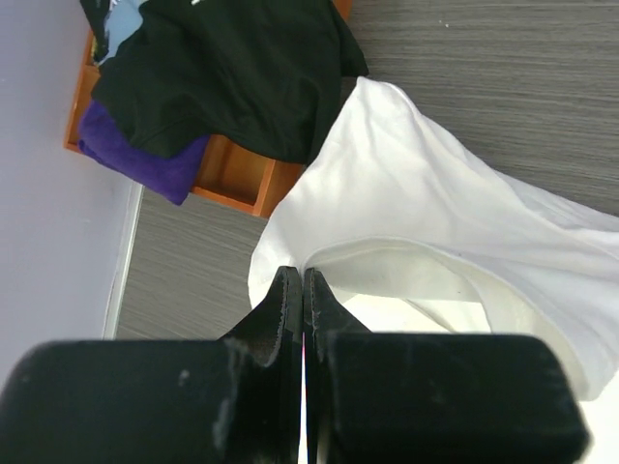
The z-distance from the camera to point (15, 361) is 408 millimetres.
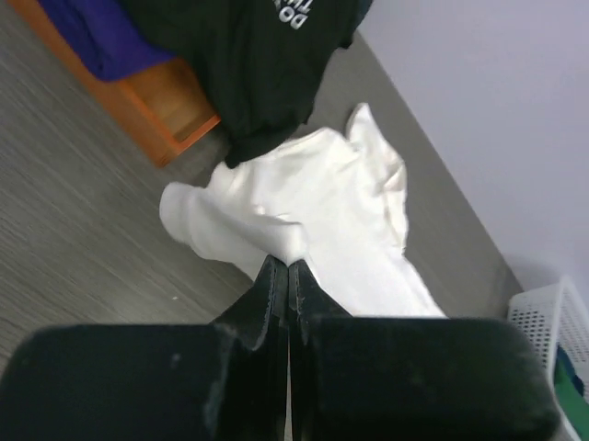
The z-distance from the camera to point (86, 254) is 283 millimetres.
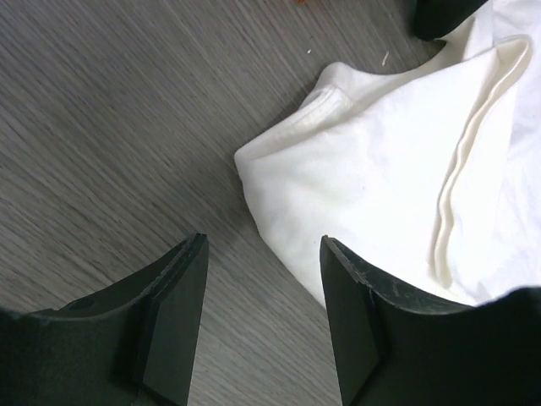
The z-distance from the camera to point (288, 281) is 197 millimetres.
